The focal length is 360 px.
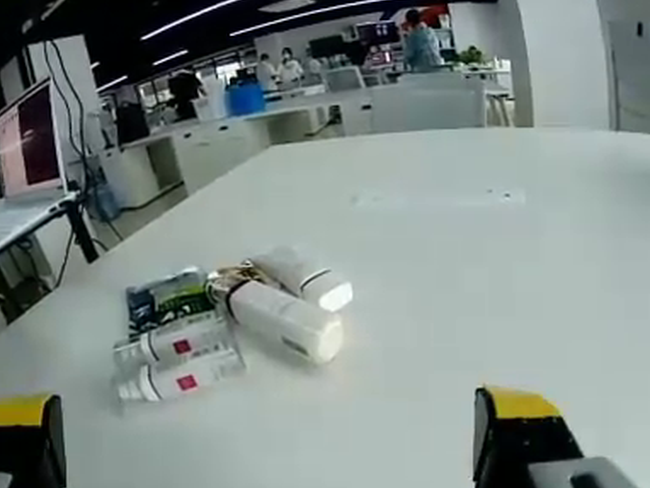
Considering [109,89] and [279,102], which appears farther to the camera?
[109,89]

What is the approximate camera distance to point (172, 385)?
267 millimetres

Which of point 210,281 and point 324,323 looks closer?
point 324,323

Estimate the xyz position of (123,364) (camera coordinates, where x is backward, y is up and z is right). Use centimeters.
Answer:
(-30.3, -12.4, -19.7)

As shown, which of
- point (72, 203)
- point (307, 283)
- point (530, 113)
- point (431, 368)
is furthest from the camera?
point (530, 113)

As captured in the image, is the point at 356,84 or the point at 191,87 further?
the point at 191,87

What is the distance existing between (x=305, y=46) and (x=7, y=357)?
569.8 centimetres

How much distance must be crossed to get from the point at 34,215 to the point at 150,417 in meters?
0.476

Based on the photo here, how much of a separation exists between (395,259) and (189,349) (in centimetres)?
25.5

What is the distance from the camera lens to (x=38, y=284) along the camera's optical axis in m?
1.707

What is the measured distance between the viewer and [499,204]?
0.509 meters

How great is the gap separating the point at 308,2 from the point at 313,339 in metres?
5.686

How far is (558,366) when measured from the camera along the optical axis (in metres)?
0.233

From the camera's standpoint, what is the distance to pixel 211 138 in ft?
8.960

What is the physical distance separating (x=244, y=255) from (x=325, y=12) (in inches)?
223.43

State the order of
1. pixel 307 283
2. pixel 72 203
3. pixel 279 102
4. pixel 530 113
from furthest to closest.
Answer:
pixel 279 102
pixel 530 113
pixel 72 203
pixel 307 283

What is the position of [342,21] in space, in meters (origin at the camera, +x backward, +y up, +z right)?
(-4.874, 3.488, 0.405)

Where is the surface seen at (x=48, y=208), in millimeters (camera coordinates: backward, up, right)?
(-494, 63, -484)

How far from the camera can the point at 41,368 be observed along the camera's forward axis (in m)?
0.312

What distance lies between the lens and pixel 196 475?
0.665 feet

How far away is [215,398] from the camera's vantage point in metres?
0.271

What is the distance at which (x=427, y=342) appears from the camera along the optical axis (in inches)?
11.63

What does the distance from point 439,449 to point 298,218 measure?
45.0 centimetres
